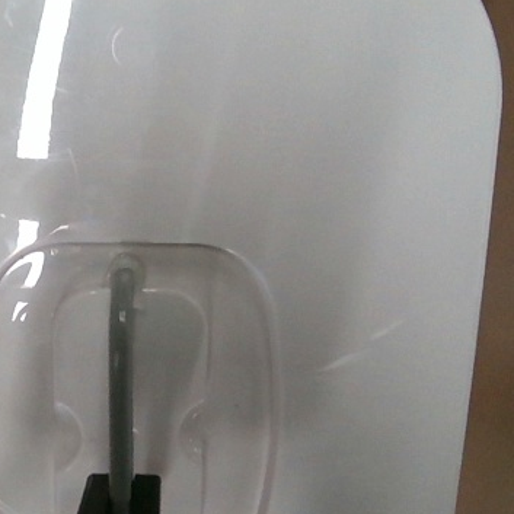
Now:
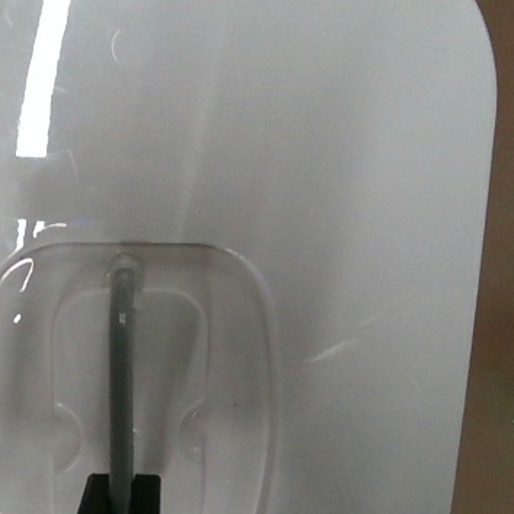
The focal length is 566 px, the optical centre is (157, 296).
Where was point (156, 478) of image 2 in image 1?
on the gripper
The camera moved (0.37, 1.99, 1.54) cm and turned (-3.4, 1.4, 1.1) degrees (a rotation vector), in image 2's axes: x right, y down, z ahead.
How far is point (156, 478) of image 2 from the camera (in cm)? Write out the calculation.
Match in image 1: it moves with the camera, so can't triangulate
Depth by eye ≈ 15.8 cm
